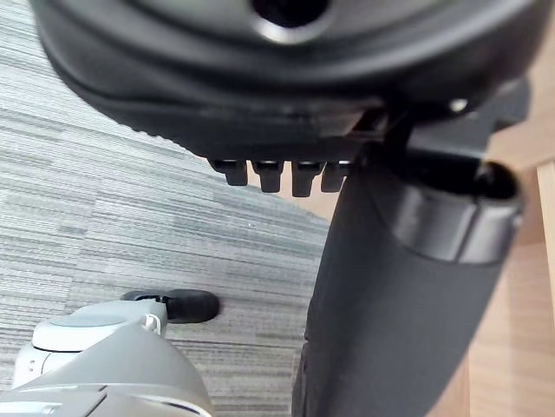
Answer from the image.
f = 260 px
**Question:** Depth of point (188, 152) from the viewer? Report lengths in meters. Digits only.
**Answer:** 0.622

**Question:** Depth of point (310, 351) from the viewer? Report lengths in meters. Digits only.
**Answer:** 0.071

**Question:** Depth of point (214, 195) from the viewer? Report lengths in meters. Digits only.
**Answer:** 0.622

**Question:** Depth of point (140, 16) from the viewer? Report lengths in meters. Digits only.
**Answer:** 0.036

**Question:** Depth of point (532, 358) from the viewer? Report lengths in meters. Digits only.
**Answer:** 0.554

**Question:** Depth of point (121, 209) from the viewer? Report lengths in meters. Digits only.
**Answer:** 0.552

